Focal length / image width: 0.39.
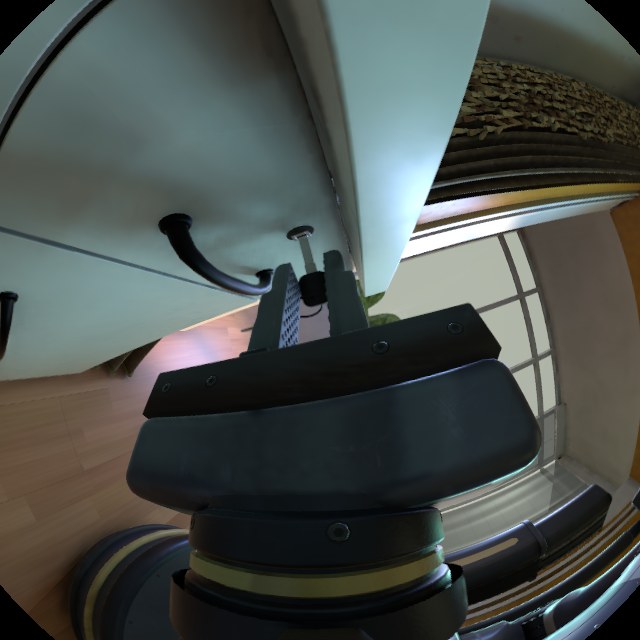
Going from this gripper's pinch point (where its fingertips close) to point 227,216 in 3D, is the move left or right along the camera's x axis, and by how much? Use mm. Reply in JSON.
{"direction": "left", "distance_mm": 42}

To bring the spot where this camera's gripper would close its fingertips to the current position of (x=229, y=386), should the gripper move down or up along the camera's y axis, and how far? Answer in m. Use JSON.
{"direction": "down", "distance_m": 0.049}

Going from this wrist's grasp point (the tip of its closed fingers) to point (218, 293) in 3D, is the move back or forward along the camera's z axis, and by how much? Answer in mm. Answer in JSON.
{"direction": "forward", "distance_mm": 79}

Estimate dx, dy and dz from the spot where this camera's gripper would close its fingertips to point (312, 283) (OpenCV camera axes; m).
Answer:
(0.001, 0.008, 0.000)

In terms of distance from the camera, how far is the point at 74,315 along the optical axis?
5.52 inches

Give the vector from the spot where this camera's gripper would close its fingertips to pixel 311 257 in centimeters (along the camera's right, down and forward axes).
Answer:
(0.0, -0.9, 0.2)

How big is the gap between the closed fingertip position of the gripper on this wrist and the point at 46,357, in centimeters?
39.7

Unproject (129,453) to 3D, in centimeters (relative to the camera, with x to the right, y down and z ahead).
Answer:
(-54.8, 38.4, 50.0)

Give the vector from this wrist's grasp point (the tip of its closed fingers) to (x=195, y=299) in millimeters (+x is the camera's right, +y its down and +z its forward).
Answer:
(-117, 10, 72)

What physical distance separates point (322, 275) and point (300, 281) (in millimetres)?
14

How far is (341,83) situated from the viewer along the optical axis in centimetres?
3.0

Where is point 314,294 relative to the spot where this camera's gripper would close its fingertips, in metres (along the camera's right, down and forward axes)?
(0.002, 0.015, 0.000)

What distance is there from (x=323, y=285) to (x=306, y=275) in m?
0.01

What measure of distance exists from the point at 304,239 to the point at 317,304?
4.4cm

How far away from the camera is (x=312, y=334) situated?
217.2cm

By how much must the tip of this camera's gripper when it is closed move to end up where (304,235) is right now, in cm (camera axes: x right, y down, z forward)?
(-0.5, -2.6, 0.7)

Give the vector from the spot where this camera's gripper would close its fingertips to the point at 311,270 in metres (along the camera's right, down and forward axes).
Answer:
(0.000, 0.000, 0.002)

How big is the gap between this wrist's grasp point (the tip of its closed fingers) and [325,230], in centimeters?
3.5

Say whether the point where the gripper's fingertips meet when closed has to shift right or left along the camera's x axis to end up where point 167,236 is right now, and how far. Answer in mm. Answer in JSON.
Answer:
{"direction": "left", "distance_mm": 67}

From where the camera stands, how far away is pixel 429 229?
52.7cm
